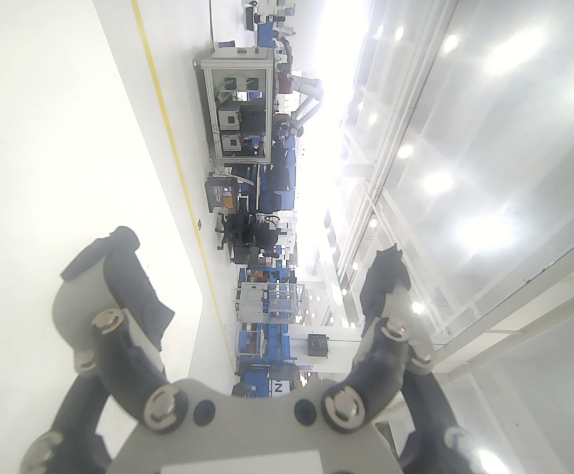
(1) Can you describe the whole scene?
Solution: The photo shows a large, brightly lit indoor workspace turned on its side, with a pale floor marked by a yellow line on the left and a white ceiling with many lights on the right. Metal-framed enclosures, chairs and blue items run down the middle. A grey and black gripper with two open fingers fills the bottom of the view.
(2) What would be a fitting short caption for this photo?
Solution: Sideways view of a bright workshop past a robot gripper
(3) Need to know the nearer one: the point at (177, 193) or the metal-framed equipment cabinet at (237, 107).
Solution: the point at (177, 193)
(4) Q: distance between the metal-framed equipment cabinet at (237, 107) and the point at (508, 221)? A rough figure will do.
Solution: 4.2 meters
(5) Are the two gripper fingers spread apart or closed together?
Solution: The two gripper fingers are spread wide apart.
